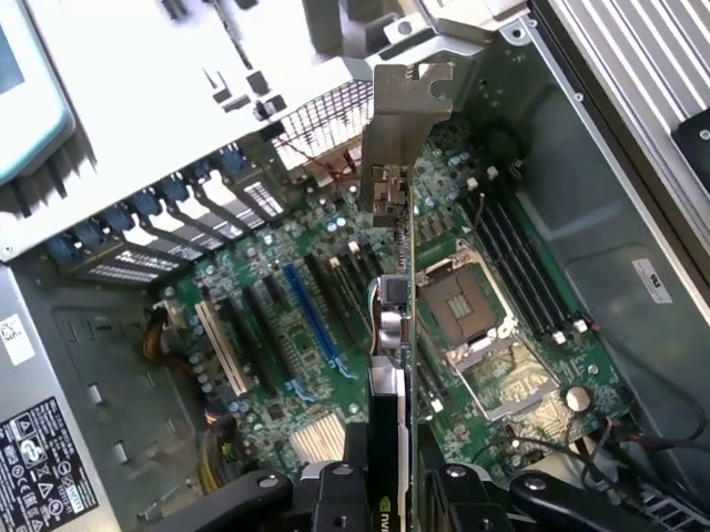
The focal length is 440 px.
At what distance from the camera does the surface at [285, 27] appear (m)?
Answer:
0.432 m
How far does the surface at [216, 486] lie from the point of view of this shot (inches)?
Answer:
11.5 in
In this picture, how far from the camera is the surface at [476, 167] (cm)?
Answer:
38.9 cm
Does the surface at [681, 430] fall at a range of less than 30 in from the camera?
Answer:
yes
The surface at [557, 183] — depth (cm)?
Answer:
30.9 cm
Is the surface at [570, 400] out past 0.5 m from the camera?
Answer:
no
